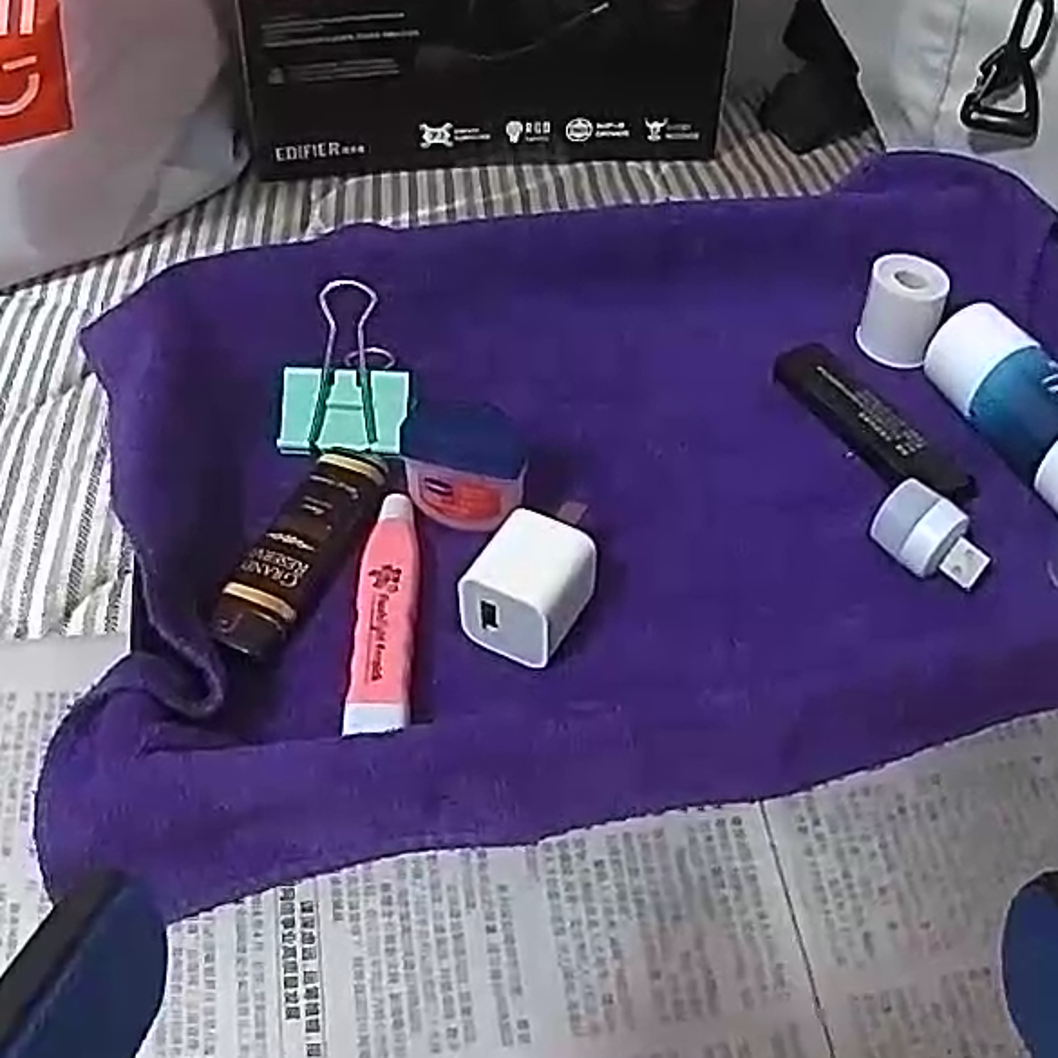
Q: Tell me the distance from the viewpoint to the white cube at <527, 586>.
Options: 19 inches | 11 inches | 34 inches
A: 11 inches
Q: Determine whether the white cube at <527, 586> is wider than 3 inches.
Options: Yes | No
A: No
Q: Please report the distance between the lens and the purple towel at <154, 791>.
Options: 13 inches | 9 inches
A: 9 inches
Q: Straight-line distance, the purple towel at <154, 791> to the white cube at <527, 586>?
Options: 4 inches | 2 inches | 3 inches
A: 4 inches
